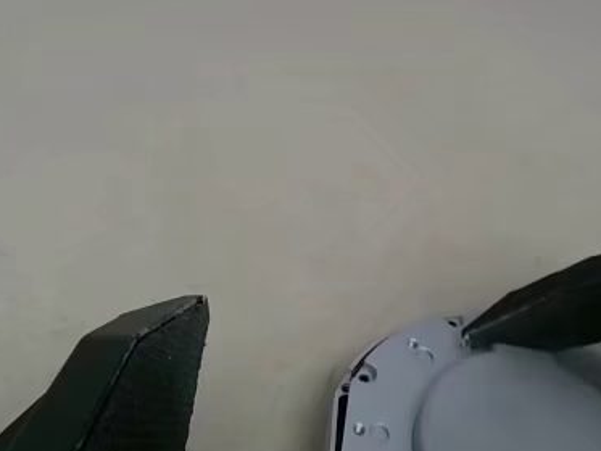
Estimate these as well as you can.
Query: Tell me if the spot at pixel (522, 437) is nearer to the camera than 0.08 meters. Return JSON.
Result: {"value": false}
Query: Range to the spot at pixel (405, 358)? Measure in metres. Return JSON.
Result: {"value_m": 0.169}
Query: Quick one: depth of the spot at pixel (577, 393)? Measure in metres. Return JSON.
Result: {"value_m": 0.160}
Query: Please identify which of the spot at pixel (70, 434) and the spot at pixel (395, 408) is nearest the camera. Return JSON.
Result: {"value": "spot at pixel (70, 434)"}
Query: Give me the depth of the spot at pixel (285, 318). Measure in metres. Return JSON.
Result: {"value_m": 0.215}
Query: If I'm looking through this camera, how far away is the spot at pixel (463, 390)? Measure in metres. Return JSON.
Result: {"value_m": 0.158}
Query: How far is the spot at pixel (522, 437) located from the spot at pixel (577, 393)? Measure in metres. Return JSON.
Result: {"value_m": 0.024}
